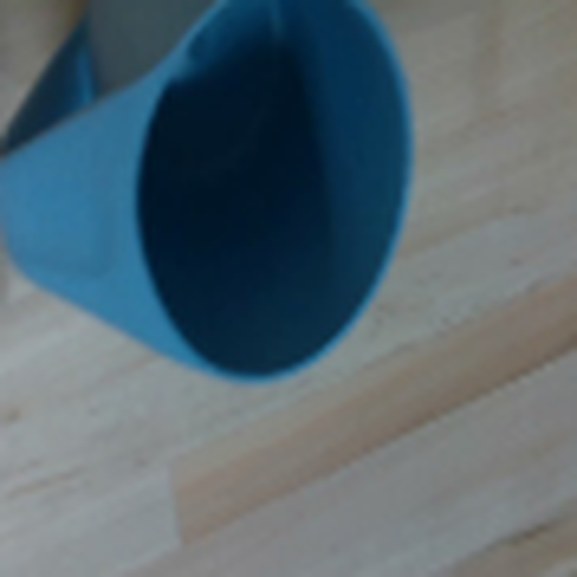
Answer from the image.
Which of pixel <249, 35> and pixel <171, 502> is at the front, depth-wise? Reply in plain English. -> Pixel <249, 35> is the nearer one.
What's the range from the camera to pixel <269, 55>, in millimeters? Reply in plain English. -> Around 324 mm.
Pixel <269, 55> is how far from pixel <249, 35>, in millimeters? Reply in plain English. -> Approximately 10 mm.
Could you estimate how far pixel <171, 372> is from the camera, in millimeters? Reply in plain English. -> I'd estimate 350 mm.
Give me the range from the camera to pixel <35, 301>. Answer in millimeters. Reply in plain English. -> 321 mm, roughly.
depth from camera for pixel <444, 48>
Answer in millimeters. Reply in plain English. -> That's 348 mm.
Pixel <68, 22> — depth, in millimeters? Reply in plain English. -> Depth: 297 mm.
